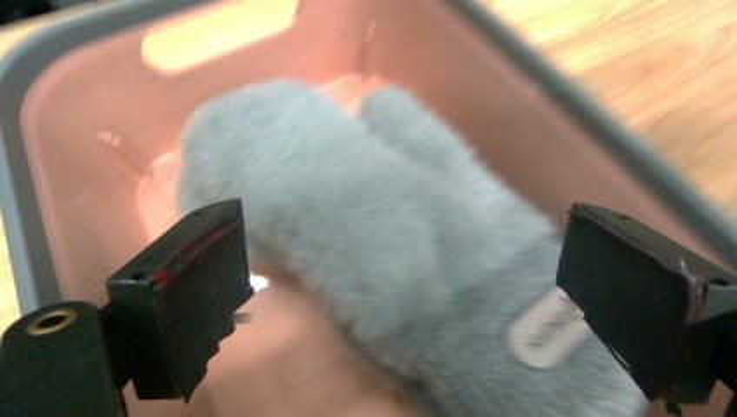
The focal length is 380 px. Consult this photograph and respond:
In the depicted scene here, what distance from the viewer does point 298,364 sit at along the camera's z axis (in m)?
0.174

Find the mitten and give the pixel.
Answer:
(374, 235)

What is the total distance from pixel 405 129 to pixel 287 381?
0.419 ft

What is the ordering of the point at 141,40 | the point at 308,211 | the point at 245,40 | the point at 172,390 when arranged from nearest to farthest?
the point at 172,390 → the point at 308,211 → the point at 141,40 → the point at 245,40

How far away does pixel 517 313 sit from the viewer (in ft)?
0.364

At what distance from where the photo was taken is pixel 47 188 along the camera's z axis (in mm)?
140

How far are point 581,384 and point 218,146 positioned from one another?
14.6 cm

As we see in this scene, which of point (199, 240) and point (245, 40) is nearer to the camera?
point (199, 240)

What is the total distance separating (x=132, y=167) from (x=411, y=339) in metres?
0.182

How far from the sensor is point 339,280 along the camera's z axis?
0.115 m

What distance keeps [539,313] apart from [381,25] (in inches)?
7.28

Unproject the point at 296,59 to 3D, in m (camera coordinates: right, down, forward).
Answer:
(-0.044, -0.090, 0.228)

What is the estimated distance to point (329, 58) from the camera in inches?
9.47

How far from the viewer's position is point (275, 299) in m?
0.186

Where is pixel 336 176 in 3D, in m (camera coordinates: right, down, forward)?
(-0.012, -0.012, 0.138)

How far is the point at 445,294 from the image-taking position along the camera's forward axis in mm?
117

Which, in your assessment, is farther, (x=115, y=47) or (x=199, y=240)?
(x=115, y=47)

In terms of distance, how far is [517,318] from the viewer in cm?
11.0
